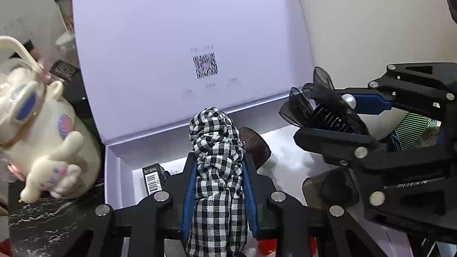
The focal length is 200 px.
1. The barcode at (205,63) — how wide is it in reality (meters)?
0.018 m or so.
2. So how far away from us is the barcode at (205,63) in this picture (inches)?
It's about 6.5 in away.
